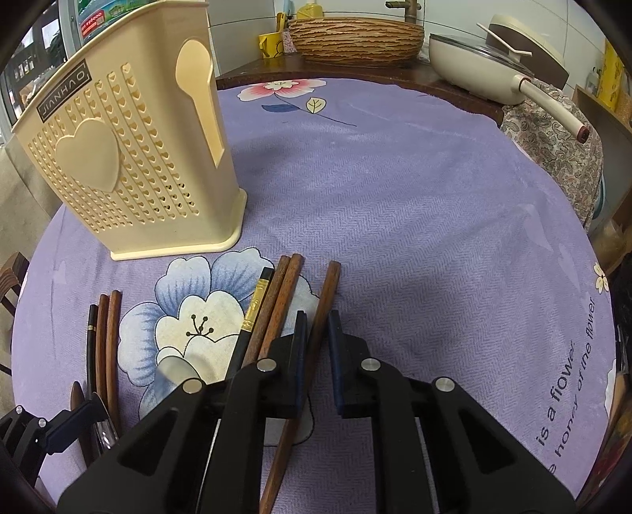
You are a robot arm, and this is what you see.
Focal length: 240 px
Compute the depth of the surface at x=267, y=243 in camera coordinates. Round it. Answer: 6 inches
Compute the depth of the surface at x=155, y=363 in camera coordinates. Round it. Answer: 4 inches
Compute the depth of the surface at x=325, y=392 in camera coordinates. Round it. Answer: 4 inches
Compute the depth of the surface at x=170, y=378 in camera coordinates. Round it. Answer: 4 inches
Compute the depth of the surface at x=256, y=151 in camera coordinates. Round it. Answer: 9 inches
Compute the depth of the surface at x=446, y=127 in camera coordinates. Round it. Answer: 9 inches
